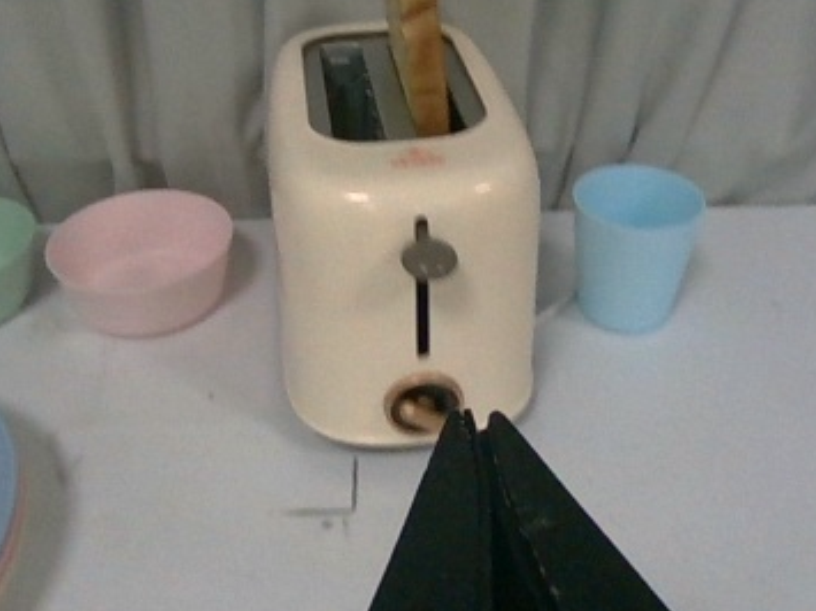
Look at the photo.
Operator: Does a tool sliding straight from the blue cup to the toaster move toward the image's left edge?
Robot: Yes
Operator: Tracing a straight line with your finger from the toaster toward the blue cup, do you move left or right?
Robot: Right
